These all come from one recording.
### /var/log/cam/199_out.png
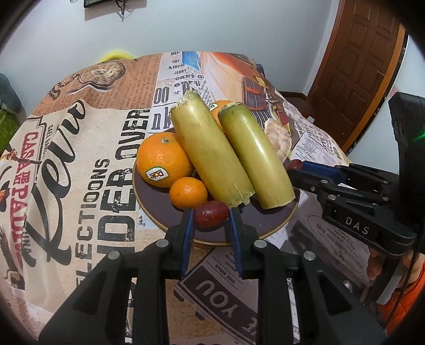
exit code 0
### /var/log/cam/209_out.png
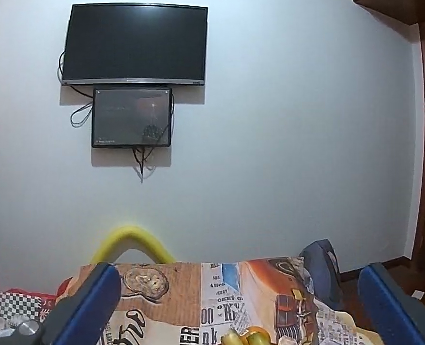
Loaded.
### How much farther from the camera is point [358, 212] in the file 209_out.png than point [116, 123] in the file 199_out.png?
1660 millimetres.

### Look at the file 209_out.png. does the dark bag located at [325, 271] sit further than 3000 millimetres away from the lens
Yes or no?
No.

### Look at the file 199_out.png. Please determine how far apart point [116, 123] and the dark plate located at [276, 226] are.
277 millimetres.

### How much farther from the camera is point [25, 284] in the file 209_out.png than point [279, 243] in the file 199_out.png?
1245 millimetres.

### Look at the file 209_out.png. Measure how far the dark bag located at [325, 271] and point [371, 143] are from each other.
962 millimetres.

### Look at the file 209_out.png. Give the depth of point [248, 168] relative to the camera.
1659 millimetres.

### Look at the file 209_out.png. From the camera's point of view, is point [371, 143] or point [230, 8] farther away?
Point [371, 143].

